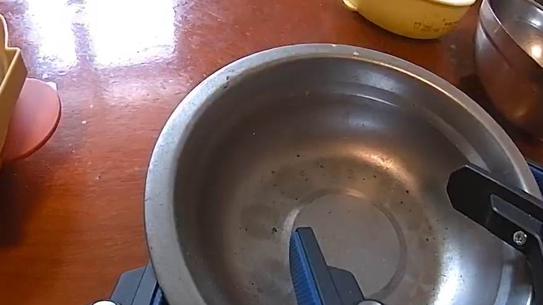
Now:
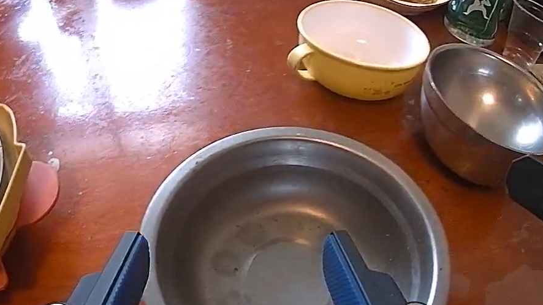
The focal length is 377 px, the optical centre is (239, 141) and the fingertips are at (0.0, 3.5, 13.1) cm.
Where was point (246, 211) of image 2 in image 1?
[284, 153]
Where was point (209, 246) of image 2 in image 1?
[238, 197]
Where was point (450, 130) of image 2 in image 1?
[514, 68]
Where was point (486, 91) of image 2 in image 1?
[534, 43]
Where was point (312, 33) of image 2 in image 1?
out of view
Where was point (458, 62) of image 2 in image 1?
[511, 7]
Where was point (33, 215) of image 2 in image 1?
[23, 146]
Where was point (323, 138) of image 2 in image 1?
[382, 60]
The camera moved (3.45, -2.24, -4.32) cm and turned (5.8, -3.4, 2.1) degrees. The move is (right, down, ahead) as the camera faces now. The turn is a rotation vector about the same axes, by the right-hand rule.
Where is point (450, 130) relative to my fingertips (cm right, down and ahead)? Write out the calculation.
In image 1: (514, 68)
Lens distortion: too large to triangulate
Depth by eye ~ 20.6 cm
Right of the camera ~ 13.0 cm
Down from the camera ~ -0.7 cm
From the fingertips = (right, down, depth) - fingertips = (13.0, -0.7, 20.6) - (0.0, 3.5, 13.1) = (13.0, -4.2, 7.5) cm
Between the fingers? no
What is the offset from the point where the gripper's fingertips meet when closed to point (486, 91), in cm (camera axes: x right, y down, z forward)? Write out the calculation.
In image 1: (534, 43)
Lens distortion: too large to triangulate
Depth by eye ~ 24.9 cm
Right of the camera ~ 19.6 cm
Down from the camera ~ -3.9 cm
From the fingertips = (right, down, depth) - fingertips = (19.6, -3.9, 24.9) - (0.0, 3.5, 13.1) = (19.6, -7.4, 11.8) cm
Between the fingers? no
